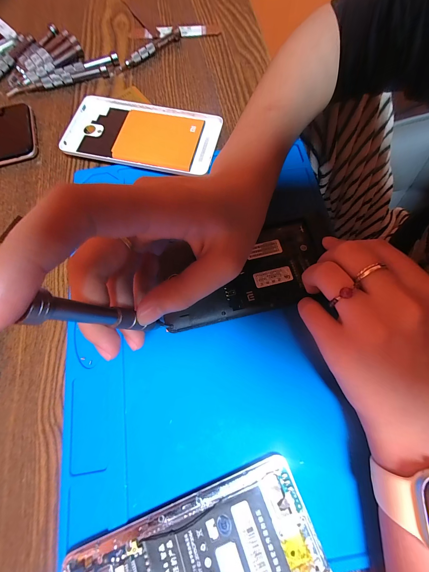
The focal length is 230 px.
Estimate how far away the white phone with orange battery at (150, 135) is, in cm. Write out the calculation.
Endpoints: (68, 124), (215, 149)
Actual size ~ 15.3 cm
Apparent size = sqrt((215 - 68)**2 + (149 - 124)**2) = 149 px
Distance = focal length * actual size / apparent size = 230 * 15.3 / 149 = 23.6 cm
